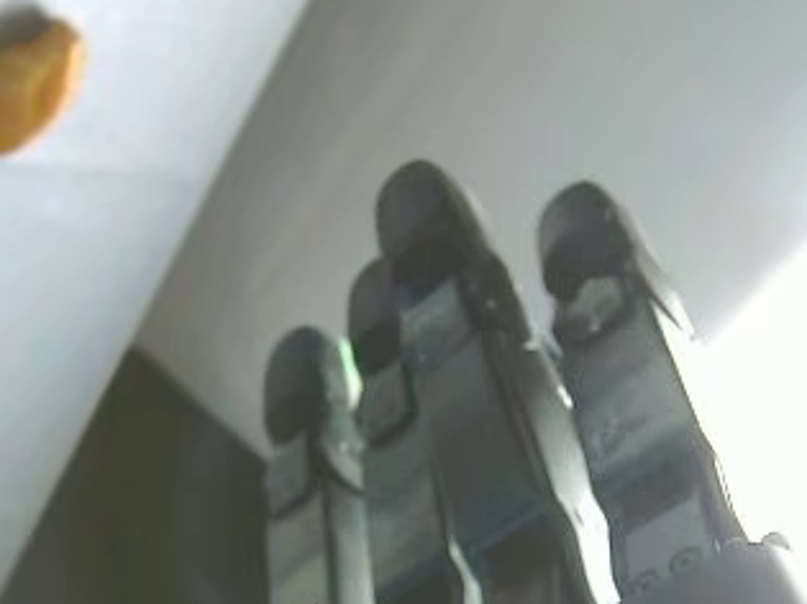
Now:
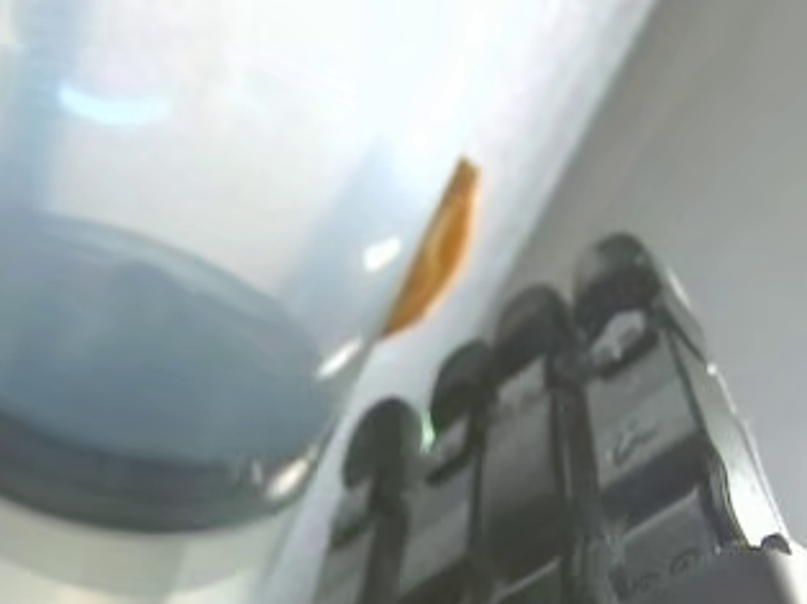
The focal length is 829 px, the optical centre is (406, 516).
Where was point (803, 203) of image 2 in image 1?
[513, 175]
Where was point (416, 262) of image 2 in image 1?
[14, 103]
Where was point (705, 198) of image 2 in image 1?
[436, 159]
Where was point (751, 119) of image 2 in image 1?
[474, 93]
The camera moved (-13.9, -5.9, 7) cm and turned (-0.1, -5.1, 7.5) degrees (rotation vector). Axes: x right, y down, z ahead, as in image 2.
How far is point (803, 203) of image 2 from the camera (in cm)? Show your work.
Match in image 1: (513, 175)
Lens distortion: small
Without the rotation = (513, 175) rotated by (0.1, 5.1, -7.5) degrees = (542, 153)
Parallax in x = 542 − 803 = -261 px
Pixels from centre = 542 − 406 = 136 px
Depth = (focal length × move right − pixels from centre × move ahead) ÷ parallax = (829 × (-13.9) − 136 × 7) ÷ (-261) = (-11523.1 − 952) ÷ (-261) = -12475.1 ÷ (-261) = 47.8 cm
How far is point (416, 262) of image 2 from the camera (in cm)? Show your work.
Match in image 1: (14, 103)
Lens distortion: small
Without the rotation = (14, 103) rotated by (0.1, 5.1, -7.5) degrees = (53, 165)
Parallax in x = 53 − 416 = -363 px
Pixels from centre = 53 − 406 = -353 px
Depth = (focal length × move right − pixels from centre × move ahead) ÷ parallax = (829 × (-13.9) − (-353) × 7) ÷ (-363) = (-11523.1 − (-2471)) ÷ (-363) = -9052.1 ÷ (-363) = 24.9 cm
